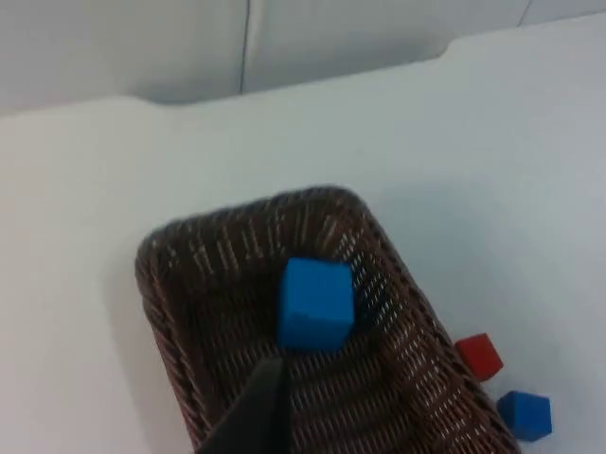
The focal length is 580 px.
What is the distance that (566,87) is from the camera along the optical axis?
0.735 meters

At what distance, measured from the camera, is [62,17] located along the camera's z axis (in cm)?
50.7

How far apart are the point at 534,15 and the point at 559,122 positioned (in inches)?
7.83

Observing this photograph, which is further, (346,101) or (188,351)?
(346,101)

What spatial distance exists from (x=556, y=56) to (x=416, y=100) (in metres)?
0.238

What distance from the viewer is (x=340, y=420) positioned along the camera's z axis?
17.01 inches

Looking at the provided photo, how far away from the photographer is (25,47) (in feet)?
1.688

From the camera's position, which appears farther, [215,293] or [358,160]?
[358,160]

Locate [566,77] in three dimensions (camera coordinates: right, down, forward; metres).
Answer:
(0.331, -0.205, 0.748)

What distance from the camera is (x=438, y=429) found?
424 mm

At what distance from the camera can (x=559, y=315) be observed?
53.0 cm

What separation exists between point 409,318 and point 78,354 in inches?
9.85

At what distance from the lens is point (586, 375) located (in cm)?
49.9

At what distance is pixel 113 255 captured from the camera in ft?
1.610

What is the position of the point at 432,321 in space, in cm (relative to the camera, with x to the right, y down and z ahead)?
(9.2, 6.1, 42.7)

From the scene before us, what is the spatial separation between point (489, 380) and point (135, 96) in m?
0.441

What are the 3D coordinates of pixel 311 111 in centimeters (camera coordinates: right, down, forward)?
(0.5, -13.8, 63.3)

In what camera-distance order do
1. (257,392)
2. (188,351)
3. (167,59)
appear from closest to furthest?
1. (257,392)
2. (188,351)
3. (167,59)

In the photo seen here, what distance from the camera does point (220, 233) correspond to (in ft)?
1.473

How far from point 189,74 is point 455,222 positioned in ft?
1.040

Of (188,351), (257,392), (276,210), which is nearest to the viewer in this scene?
(257,392)

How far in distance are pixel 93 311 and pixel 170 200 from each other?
12.6cm

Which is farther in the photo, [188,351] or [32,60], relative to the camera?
[32,60]
